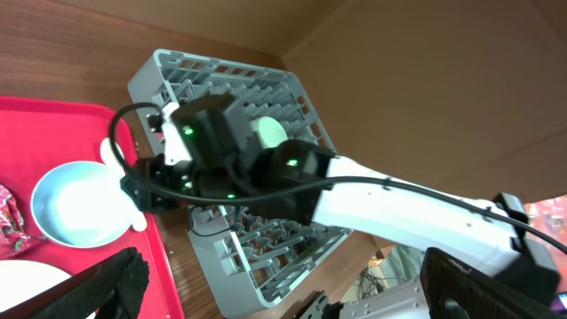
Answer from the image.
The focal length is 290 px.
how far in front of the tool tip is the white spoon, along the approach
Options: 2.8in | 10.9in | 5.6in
10.9in
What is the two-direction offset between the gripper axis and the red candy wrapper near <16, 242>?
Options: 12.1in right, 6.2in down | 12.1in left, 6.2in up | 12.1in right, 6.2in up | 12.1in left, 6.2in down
12.1in left, 6.2in down
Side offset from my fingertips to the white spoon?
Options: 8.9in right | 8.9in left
8.9in left
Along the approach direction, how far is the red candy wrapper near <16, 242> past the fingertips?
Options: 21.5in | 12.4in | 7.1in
7.1in
